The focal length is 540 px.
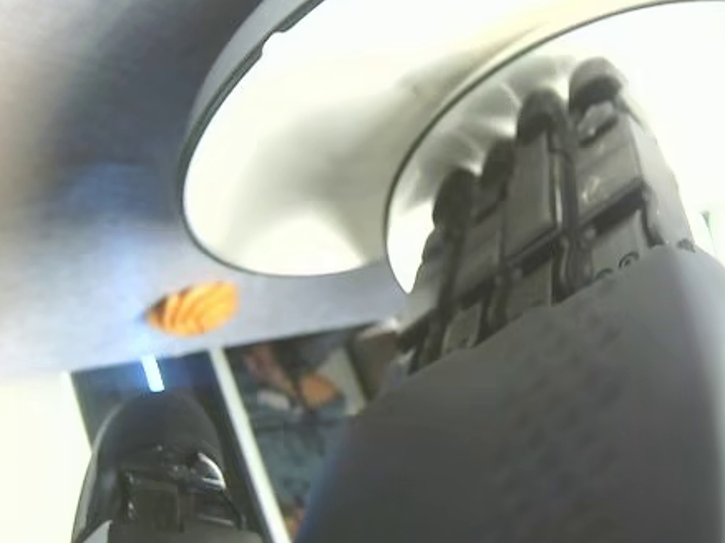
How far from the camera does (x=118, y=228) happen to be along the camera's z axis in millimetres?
203

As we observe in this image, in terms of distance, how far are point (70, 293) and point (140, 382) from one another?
1.218 ft

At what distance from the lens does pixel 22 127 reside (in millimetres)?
141

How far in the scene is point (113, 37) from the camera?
0.13m

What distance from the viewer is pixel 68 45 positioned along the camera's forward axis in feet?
0.41

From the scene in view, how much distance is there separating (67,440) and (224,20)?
19.59 inches

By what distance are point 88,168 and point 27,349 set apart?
14.3 centimetres

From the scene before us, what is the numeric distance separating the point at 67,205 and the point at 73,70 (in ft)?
0.19

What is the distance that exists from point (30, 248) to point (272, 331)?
0.24 meters

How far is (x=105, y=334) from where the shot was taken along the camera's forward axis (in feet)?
0.96

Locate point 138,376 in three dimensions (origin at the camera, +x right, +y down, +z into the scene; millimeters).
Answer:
(-215, 101, 580)

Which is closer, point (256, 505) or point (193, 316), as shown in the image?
point (193, 316)

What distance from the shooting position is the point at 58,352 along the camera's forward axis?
0.29 metres

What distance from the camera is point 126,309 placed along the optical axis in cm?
27.4

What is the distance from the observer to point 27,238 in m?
0.19

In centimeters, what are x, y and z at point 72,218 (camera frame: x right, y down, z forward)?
(-8.9, -1.7, 18.6)

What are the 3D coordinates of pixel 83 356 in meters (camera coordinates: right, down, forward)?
(-0.141, 0.043, 0.309)

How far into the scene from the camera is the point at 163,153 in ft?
0.56
